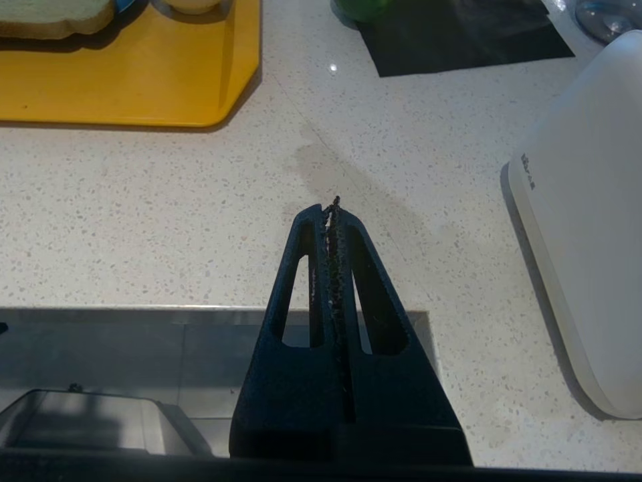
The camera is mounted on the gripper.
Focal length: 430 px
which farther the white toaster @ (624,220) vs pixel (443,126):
Pixel (443,126).
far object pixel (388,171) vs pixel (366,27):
Pixel (366,27).
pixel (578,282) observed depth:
32.1cm.
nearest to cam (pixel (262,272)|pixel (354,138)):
Pixel (262,272).
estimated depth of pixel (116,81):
41.3cm.
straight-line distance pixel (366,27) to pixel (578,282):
36.0cm.
